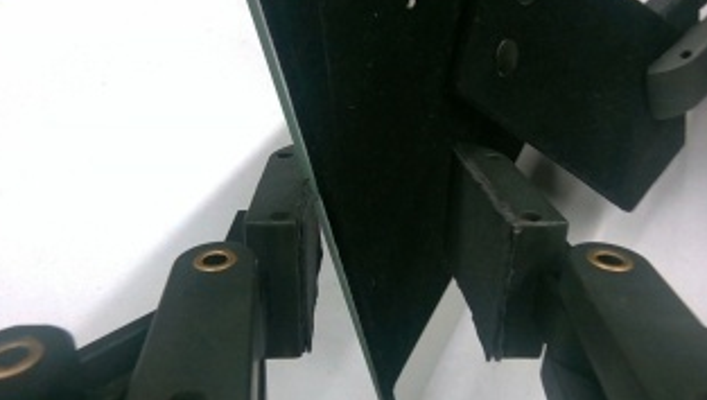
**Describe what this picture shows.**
Two black gripper jaws with brass-ringed joints are on either side of a dark, flat panel with a pale greenish edge, against a white background.

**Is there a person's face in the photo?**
No, there isn't.

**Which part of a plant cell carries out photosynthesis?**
The chloroplast

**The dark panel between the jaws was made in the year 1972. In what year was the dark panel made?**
1972

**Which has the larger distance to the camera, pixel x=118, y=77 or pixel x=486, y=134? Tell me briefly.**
Pixel x=118, y=77 lies farther out.

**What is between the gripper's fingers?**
A dark, flat panel

